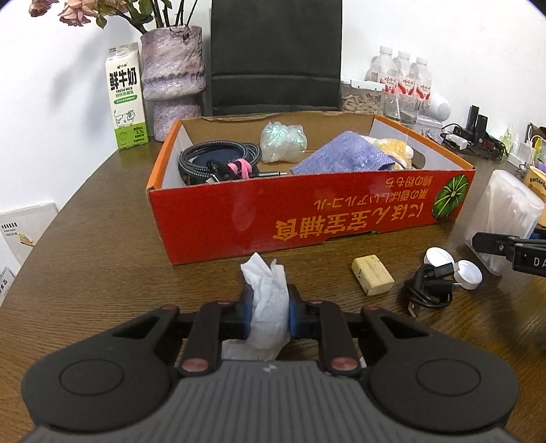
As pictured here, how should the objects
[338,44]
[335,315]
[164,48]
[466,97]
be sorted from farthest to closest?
1. [466,97]
2. [338,44]
3. [164,48]
4. [335,315]

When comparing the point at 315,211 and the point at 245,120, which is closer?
the point at 315,211

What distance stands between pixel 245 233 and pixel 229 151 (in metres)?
0.127

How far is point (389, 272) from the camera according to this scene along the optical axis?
0.194 m

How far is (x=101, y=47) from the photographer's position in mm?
393

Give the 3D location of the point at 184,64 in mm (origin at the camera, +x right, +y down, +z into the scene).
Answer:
(-160, -304, 383)

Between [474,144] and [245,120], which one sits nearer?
[245,120]

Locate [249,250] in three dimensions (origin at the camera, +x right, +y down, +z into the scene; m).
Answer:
(-0.017, 0.018, 0.206)

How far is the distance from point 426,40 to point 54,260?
2.985ft

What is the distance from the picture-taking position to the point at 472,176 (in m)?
0.217

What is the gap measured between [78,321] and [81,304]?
0.057 feet

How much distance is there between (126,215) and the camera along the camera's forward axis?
26.1 centimetres

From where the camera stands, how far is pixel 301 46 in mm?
395

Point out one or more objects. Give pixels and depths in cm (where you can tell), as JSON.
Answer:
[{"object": "crumpled white tissue", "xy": [264, 283], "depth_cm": 13.2}, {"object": "milk carton", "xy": [124, 95], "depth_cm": 40.8}, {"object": "purple cloth", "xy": [344, 156], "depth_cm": 26.3}, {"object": "yellow block", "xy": [372, 279], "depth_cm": 17.3}, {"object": "red cardboard box", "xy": [307, 218], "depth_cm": 19.6}, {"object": "coiled cable", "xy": [218, 160]}]

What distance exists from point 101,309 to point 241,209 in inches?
5.34

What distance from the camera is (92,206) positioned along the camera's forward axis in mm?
280

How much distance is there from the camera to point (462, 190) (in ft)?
0.740

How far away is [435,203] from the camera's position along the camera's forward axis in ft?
0.742
